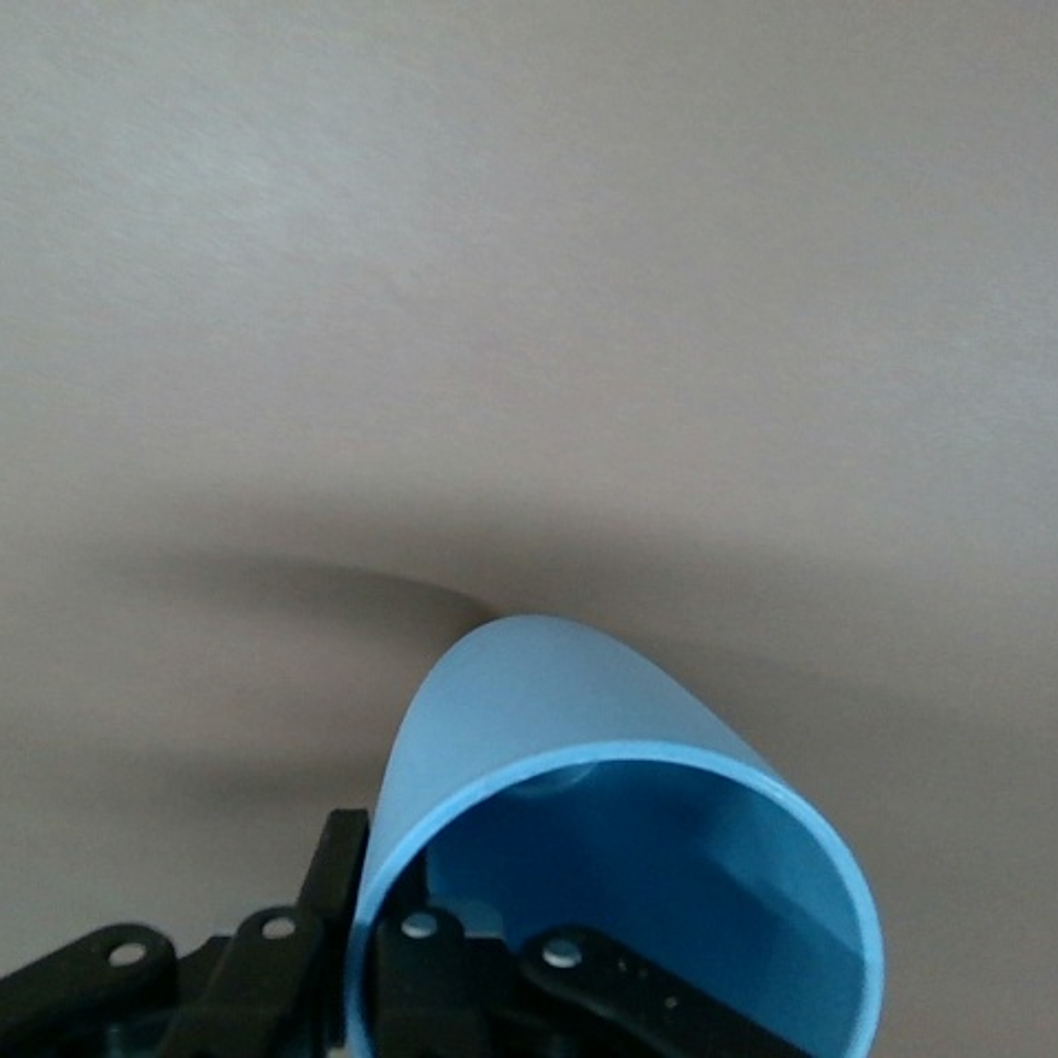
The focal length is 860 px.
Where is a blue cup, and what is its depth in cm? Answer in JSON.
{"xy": [567, 787], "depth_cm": 23.6}
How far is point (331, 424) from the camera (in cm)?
22.7
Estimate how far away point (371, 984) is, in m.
0.119
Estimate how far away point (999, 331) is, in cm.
23.1
